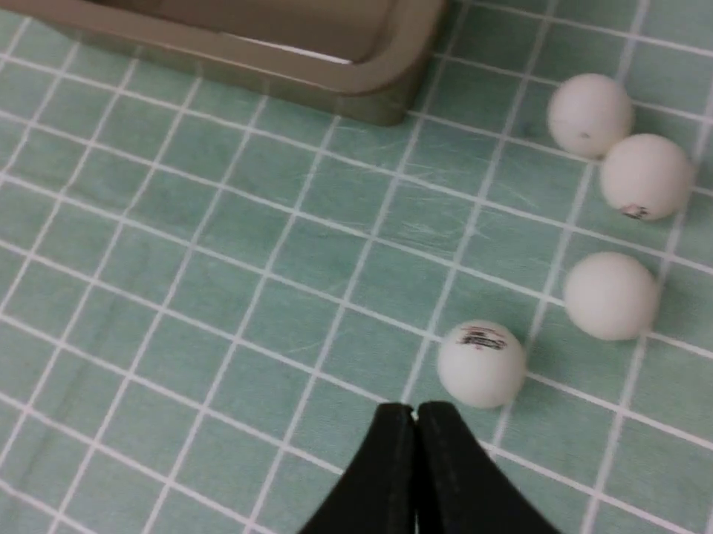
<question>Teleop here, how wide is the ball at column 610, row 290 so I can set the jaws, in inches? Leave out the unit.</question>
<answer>1.6</answer>
